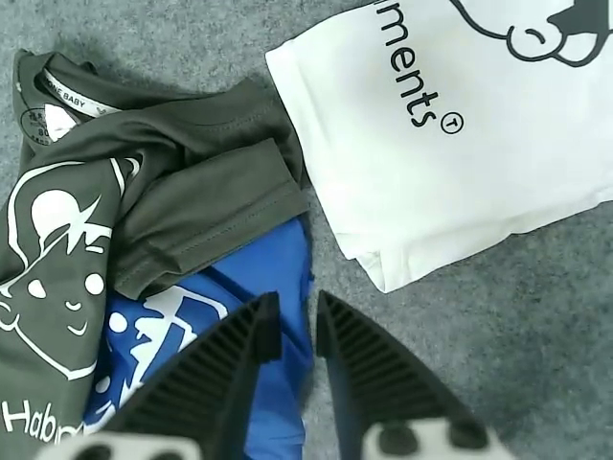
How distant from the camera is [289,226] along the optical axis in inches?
9.39

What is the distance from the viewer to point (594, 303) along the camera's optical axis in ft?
0.807

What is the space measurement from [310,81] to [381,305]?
13.8 centimetres

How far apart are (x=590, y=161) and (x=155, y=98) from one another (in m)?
0.250

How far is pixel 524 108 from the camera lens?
0.241 m

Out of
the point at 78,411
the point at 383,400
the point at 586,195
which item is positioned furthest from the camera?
the point at 586,195

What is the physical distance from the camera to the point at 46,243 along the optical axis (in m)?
0.252

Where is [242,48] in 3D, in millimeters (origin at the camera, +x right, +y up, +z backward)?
(-37, 108, -257)

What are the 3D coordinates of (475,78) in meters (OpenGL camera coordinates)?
(0.095, 0.085, -0.242)

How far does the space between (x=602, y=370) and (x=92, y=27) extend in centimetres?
36.6

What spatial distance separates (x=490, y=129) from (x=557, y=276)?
0.092 metres

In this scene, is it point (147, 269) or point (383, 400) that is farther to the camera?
point (147, 269)

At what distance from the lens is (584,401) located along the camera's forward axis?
251mm

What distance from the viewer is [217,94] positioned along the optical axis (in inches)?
9.88

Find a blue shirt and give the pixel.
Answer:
(260, 287)

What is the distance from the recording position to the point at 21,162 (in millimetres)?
261

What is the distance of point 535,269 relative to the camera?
24.8cm

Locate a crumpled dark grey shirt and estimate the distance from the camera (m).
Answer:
(144,192), 0.236 m

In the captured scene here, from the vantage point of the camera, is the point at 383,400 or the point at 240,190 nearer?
the point at 383,400
